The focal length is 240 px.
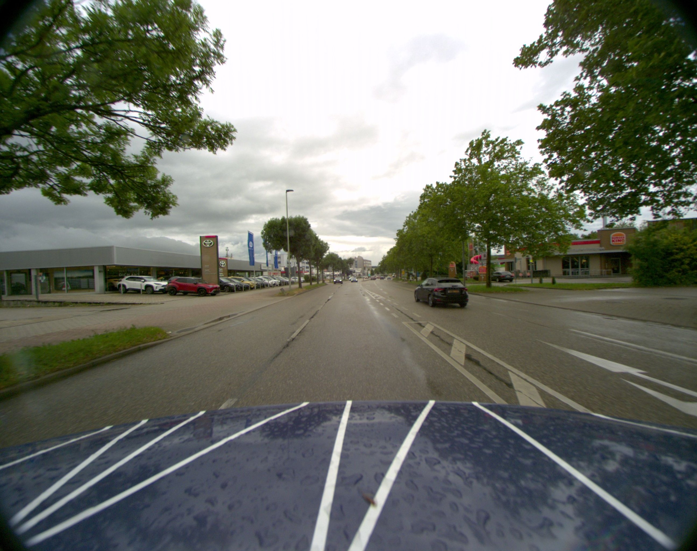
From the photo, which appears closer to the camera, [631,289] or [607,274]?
[631,289]

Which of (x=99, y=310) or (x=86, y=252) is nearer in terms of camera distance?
(x=99, y=310)

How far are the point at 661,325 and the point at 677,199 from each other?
5503 millimetres

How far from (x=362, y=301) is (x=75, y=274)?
998 inches

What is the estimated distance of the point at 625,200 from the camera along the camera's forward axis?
913 centimetres

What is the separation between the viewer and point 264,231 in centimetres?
2688

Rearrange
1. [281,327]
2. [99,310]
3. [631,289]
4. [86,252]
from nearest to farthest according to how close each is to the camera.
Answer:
[281,327] → [99,310] → [631,289] → [86,252]

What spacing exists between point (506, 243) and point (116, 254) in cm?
3034

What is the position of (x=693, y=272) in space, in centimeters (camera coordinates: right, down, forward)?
(2250, -34, 1603)

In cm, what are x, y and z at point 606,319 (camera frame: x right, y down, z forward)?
(925, 148, 882)

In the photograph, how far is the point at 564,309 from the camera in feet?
37.1

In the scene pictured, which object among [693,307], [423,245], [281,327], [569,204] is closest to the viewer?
[281,327]

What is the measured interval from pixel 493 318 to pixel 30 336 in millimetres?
15463

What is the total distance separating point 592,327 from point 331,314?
904cm

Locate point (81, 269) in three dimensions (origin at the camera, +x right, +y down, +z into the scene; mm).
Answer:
(-23413, -716, 21375)

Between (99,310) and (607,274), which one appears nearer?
(99,310)

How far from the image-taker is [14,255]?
21123 millimetres

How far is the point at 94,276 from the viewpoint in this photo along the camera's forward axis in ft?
69.5

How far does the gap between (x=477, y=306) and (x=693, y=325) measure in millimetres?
5701

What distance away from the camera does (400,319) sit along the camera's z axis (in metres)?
9.30

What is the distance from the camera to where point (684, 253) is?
16.1m

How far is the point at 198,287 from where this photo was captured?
66.5 feet

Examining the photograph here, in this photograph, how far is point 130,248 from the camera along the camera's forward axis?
21.5m
